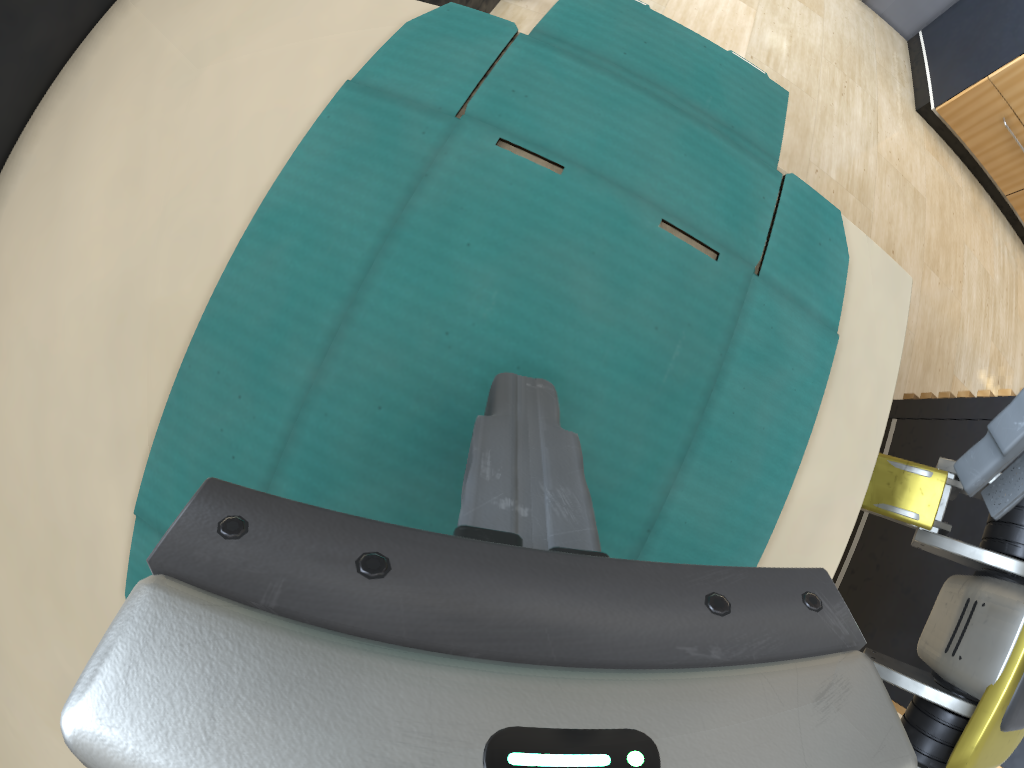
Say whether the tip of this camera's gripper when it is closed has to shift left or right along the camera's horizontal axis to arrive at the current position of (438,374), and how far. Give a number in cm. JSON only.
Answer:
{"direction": "left", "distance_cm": 3.1}

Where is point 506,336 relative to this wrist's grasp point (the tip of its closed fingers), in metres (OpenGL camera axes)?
(-0.005, 0.025, -0.030)

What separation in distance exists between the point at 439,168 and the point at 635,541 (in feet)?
0.589

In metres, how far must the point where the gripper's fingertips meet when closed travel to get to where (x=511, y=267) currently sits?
0.062

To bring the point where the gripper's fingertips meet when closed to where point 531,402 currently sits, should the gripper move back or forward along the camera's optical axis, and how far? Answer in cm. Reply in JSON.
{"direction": "back", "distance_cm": 2.0}

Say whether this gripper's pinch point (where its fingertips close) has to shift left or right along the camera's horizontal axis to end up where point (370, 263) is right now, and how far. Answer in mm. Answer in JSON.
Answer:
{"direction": "left", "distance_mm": 60}

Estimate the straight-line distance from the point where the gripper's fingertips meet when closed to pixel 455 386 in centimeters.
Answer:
3.7

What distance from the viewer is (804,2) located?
117.6 centimetres

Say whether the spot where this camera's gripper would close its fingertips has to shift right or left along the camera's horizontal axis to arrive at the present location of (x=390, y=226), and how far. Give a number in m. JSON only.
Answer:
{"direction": "left", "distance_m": 0.053}

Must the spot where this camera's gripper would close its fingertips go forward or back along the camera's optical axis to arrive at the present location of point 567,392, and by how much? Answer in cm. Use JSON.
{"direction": "forward", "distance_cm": 3.2}

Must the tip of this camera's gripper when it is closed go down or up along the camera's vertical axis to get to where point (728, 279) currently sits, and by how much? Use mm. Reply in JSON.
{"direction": "up", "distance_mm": 54}

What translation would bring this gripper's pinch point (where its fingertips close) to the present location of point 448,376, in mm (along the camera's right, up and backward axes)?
(-27, 9, -27)

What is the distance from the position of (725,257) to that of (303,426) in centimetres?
19.9

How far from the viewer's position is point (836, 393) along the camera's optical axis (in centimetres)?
20.2

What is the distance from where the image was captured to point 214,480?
0.198ft

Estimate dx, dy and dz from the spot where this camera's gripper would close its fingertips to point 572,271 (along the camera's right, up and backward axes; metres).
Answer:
(0.022, 0.052, -0.034)

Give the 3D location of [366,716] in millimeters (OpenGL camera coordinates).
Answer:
(-15, -33, -37)

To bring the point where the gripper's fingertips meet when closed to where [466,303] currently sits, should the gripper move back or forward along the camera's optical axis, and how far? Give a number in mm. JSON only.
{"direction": "forward", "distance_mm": 29}

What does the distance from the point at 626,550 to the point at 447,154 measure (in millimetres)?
186

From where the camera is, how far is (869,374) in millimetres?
205
